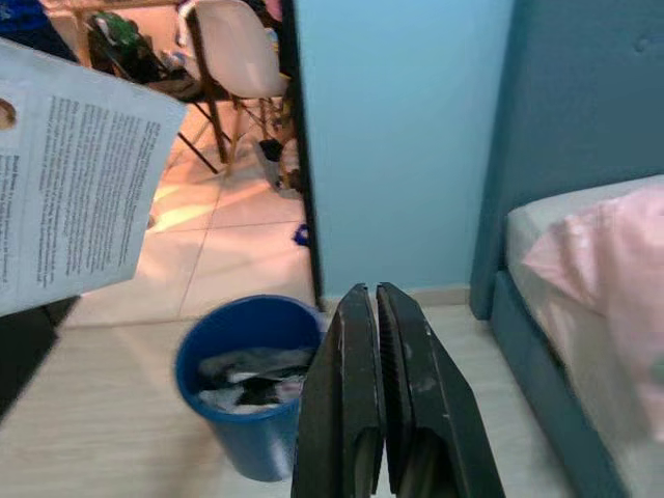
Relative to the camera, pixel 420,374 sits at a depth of 7.5 cm.
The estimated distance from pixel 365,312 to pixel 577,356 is 72.5 cm.
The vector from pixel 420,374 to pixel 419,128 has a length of 89.0 cm.
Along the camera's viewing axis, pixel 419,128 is 90.5 cm out.
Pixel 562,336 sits 71.4 cm from the camera.
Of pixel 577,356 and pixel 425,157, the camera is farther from pixel 425,157.
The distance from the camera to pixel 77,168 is 22.6 cm.
